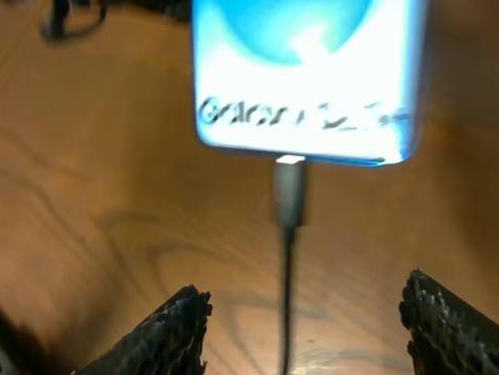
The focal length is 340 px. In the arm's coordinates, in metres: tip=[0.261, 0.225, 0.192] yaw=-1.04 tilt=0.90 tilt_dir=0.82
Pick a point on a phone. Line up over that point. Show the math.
Phone: at (307, 67)
Where the gripper would land: (378, 328)
Error right in the picture ≈ 0.013 m (measured in the arm's xy plane; from this camera angle, the point appears left of the landing spot)
Error up in the picture ≈ 0.067 m
Picture right, in the arm's axes = (cos(yaw), sin(yaw)) = (cos(-1.04), sin(-1.04)) = (0.506, -0.862)
Picture up, in the arm's axes = (-sin(yaw), cos(yaw)) = (0.862, 0.506)
Move = error right × picture right + error up × picture up = 0.013 × (0.506, -0.862) + 0.067 × (0.862, 0.506) = (0.064, 0.023) m
Goal = tip + move = (0.261, 0.225) + (0.064, 0.023) = (0.325, 0.248) m
Length of the move = √(0.064² + 0.023²) = 0.068 m
Lined up before moving (within 0.02 m)? 0.068 ≥ 0.02, so no
